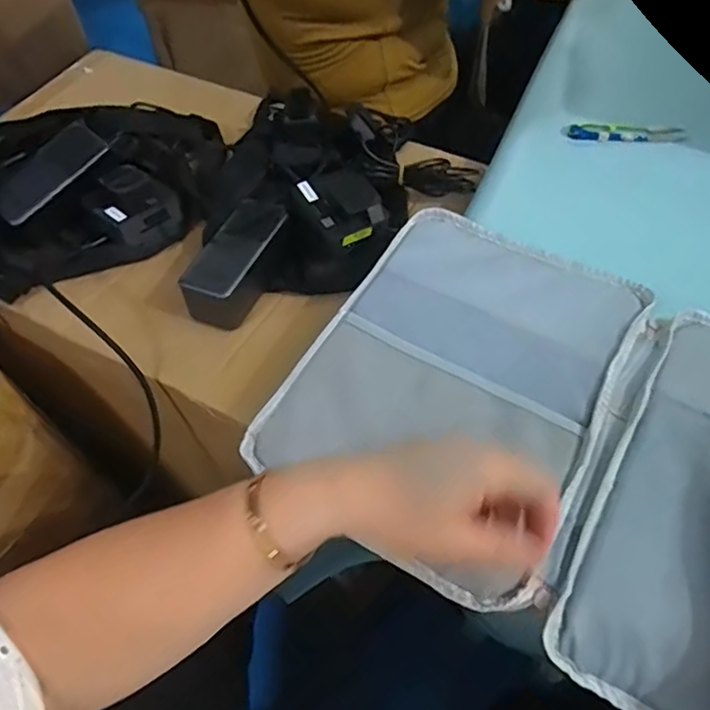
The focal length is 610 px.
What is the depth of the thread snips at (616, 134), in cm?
65.2
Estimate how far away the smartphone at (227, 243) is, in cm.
57.7
